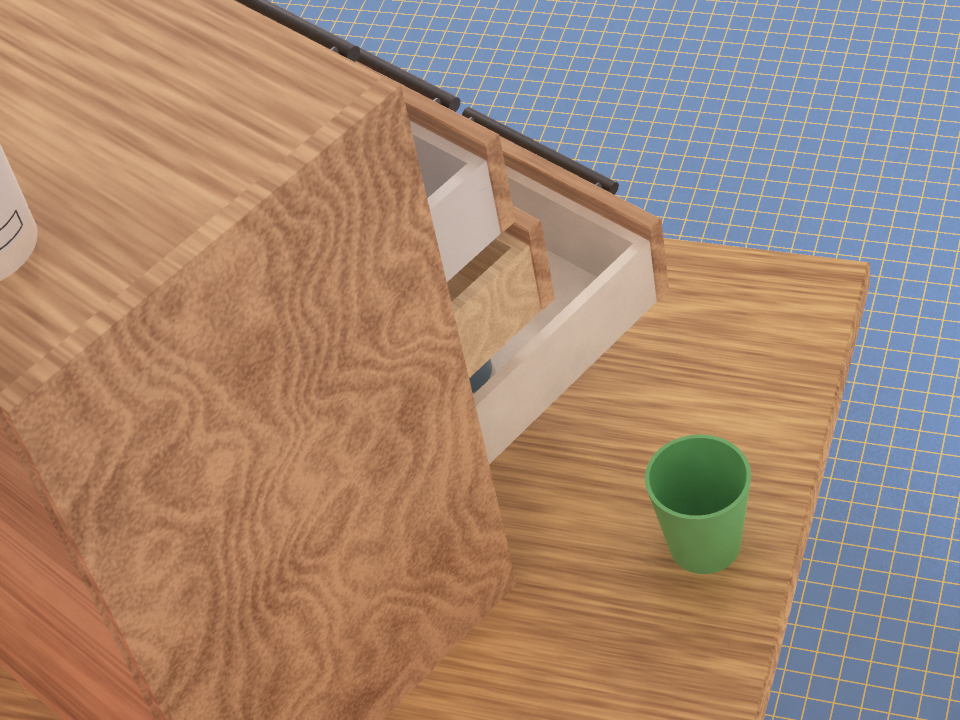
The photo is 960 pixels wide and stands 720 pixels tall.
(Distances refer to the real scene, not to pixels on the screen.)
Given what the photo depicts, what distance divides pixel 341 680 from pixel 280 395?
10.39 inches

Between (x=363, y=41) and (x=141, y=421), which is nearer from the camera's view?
(x=141, y=421)

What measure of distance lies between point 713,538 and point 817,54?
1.578 metres

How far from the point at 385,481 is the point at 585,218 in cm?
28.1

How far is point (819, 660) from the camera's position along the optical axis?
7.062 feet

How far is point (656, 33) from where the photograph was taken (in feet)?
9.387

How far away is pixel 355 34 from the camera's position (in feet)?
9.707

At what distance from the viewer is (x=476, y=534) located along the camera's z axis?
4.338ft

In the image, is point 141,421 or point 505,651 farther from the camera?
point 505,651

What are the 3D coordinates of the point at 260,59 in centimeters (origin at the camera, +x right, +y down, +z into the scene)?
(-11.9, -16.3, 107.9)

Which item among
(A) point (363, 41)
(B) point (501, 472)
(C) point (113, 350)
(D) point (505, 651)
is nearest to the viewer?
(C) point (113, 350)

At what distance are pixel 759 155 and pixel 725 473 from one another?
53.68 inches

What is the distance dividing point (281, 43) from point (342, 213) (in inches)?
4.11

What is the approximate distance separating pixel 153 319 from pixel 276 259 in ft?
0.269

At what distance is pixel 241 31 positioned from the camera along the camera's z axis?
1097 mm

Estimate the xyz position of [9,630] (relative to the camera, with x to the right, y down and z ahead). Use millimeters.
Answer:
(-306, 176, 1294)

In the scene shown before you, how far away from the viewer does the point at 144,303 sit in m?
0.974

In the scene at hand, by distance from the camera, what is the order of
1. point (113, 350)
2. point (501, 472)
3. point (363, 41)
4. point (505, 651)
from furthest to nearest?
point (363, 41) → point (501, 472) → point (505, 651) → point (113, 350)

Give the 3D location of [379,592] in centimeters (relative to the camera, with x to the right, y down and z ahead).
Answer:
(-6.4, 14.8, 126.2)

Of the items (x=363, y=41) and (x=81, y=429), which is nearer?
(x=81, y=429)

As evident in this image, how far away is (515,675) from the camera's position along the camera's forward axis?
134.8cm

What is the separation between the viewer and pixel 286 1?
303.4cm

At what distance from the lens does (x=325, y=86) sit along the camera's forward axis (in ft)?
3.466
